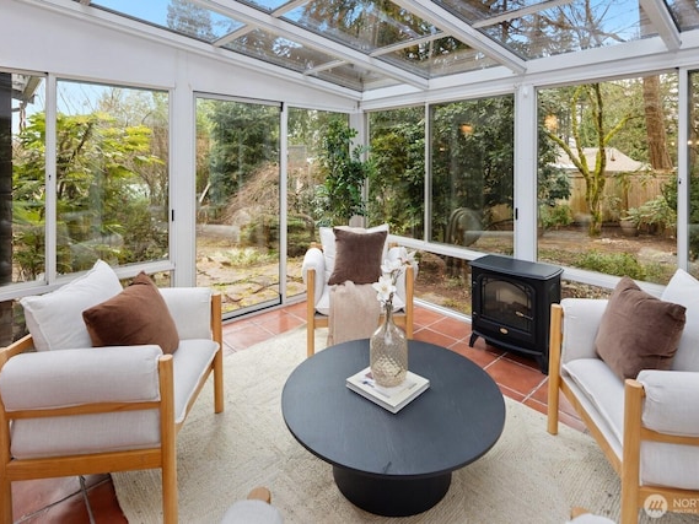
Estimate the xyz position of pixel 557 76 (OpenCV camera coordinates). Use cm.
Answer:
(167, -149, 330)

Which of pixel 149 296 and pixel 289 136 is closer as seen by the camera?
pixel 149 296

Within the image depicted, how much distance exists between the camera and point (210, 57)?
3754 mm

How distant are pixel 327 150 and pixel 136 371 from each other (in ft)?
11.5

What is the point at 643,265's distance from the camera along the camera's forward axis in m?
3.08

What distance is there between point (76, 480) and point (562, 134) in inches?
157

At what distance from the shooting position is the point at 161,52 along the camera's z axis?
11.5ft

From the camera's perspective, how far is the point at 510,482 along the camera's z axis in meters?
1.97

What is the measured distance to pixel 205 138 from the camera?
12.8ft

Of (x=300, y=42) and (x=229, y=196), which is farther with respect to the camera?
(x=229, y=196)

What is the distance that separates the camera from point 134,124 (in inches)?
137

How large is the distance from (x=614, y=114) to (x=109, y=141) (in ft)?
12.8

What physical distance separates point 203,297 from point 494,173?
9.14 feet

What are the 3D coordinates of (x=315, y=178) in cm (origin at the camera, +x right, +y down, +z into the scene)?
(-39, -96, 484)

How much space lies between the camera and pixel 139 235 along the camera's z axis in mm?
3610

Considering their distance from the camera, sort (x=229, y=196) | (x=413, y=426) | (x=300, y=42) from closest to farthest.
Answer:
(x=413, y=426)
(x=300, y=42)
(x=229, y=196)

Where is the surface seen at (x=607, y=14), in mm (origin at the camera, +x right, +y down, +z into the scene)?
(1667, -1602, 2638)

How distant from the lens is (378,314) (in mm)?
3244

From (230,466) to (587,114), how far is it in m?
3.51

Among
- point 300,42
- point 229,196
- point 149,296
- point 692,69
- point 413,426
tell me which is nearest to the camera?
point 413,426

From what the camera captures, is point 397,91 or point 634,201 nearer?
point 634,201

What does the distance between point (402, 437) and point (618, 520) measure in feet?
3.40

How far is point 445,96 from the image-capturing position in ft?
13.5
